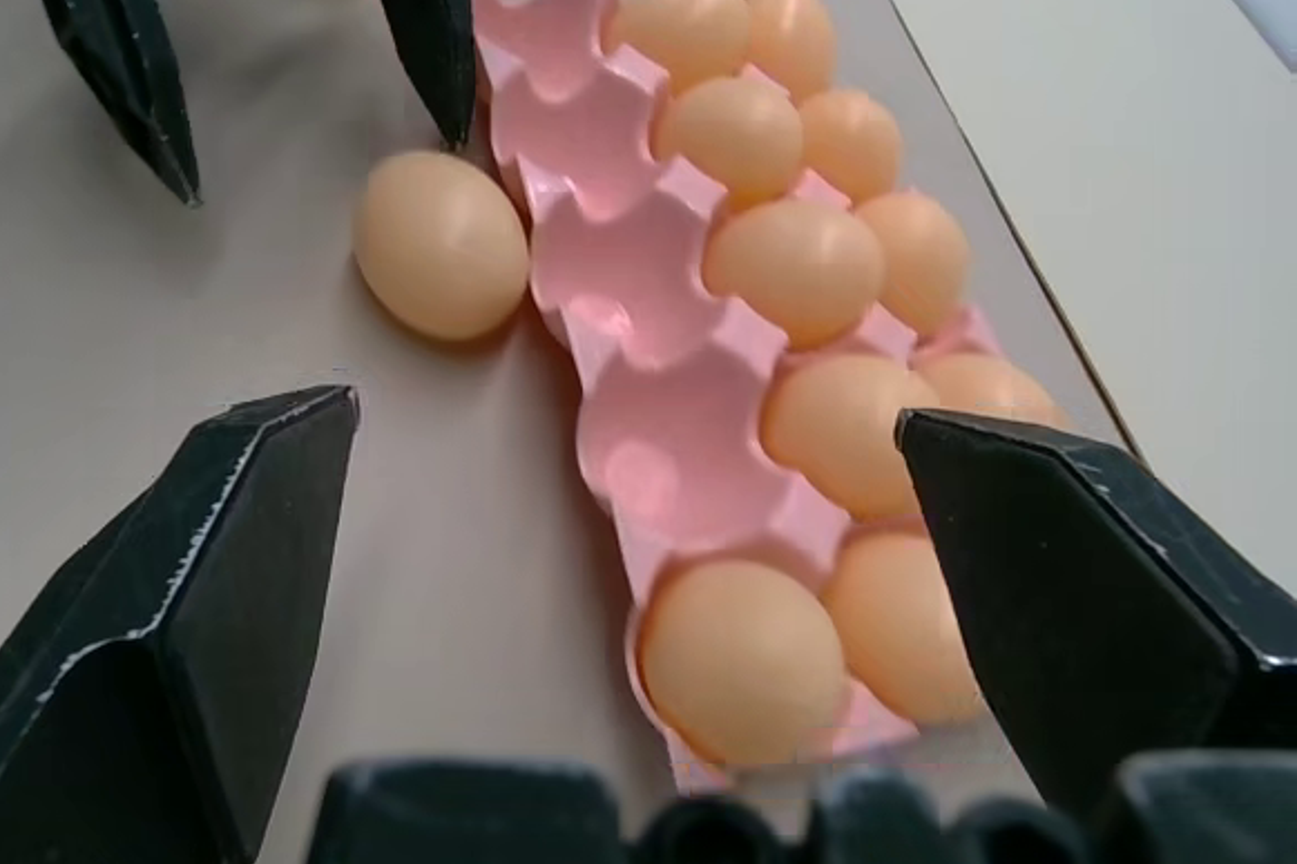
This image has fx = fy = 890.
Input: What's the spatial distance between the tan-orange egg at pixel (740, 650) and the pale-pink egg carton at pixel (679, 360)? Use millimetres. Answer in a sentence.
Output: The tan-orange egg at pixel (740, 650) and the pale-pink egg carton at pixel (679, 360) sit about 65 millimetres from each other.
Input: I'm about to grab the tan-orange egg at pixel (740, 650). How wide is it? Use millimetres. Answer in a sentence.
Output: The estimated width of the tan-orange egg at pixel (740, 650) is 38 millimetres.
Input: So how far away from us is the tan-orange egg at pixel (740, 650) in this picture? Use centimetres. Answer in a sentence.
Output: From the viewpoint of this photo, the tan-orange egg at pixel (740, 650) is 16.0 centimetres away.
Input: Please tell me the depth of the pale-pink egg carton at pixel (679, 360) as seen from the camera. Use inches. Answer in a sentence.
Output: The pale-pink egg carton at pixel (679, 360) is at a depth of 7.7 inches.
